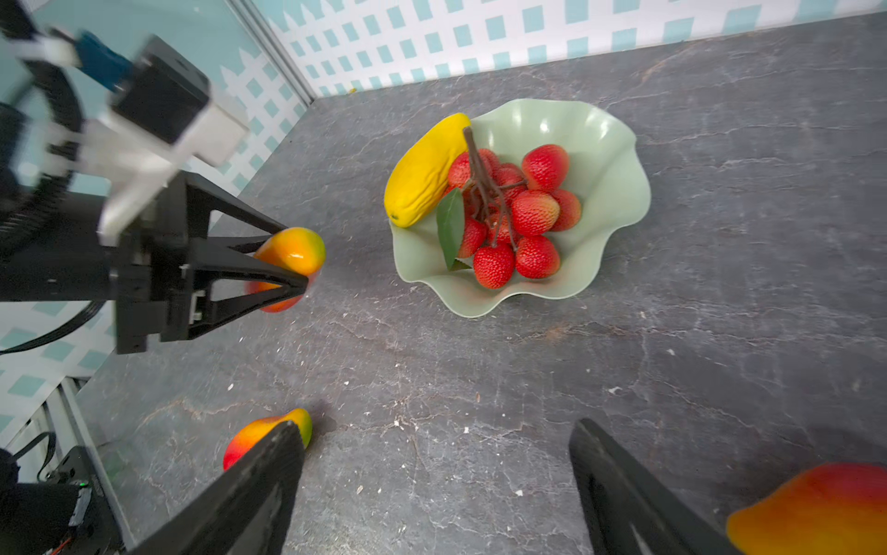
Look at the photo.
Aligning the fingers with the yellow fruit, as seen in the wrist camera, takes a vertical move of 3.0 centimetres up.
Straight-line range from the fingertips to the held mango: 19.0 centimetres.
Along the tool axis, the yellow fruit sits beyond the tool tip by 23.5 centimetres.
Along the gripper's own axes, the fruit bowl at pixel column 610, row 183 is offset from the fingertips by 14.6 centimetres to the right, 3.1 centimetres up and 20.5 centimetres forward.
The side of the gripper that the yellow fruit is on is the left.
